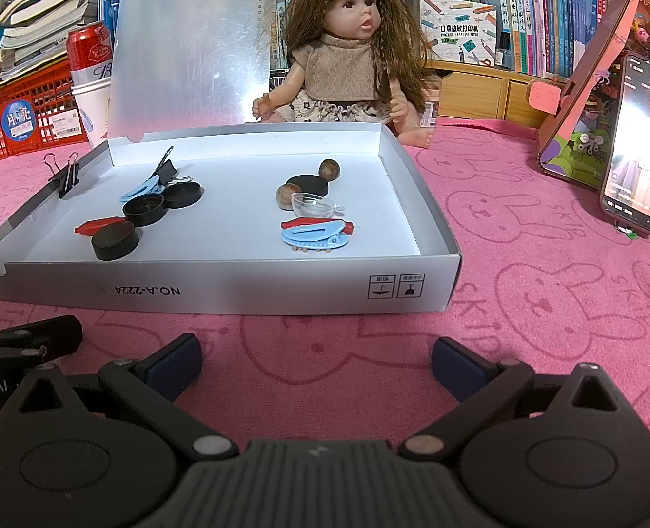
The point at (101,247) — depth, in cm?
About 20.5 centimetres.

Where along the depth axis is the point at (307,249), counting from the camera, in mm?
It's 219 millimetres away.

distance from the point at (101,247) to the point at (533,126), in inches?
About 22.2 inches, straight-line.

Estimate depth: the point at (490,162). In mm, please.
360 millimetres or so.

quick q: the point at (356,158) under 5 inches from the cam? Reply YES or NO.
NO.

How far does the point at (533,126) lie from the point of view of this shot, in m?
About 0.459 metres from the camera.

